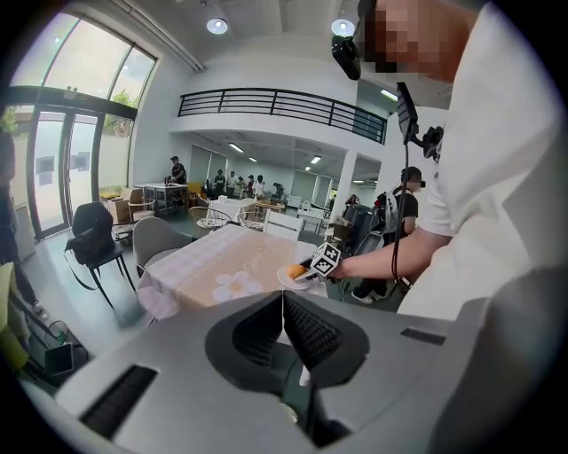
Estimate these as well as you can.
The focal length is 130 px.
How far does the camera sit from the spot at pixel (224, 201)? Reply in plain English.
The photo places the spot at pixel (224, 201) at a depth of 2.26 m.
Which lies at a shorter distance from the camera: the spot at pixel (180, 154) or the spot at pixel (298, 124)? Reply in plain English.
Of the spot at pixel (180, 154) and the spot at pixel (298, 124), the camera is closer to the spot at pixel (298, 124).
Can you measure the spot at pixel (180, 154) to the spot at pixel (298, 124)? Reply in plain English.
The estimated distance from the spot at pixel (298, 124) to the spot at pixel (180, 154) is 4.07 m.
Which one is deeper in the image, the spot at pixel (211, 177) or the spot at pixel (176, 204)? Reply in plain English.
Of the spot at pixel (176, 204) and the spot at pixel (211, 177), the camera is farther from the spot at pixel (211, 177).
